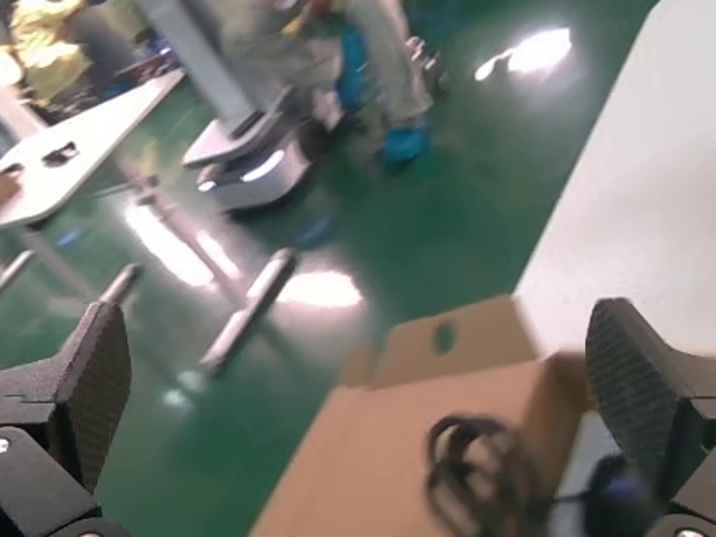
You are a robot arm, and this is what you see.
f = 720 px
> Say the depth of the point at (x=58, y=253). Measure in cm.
373 cm
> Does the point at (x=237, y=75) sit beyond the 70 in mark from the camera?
yes
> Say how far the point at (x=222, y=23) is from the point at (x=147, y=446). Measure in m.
1.54 m
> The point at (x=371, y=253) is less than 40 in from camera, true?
no
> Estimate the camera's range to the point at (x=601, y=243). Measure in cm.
56 cm
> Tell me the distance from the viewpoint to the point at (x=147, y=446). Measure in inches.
84 in
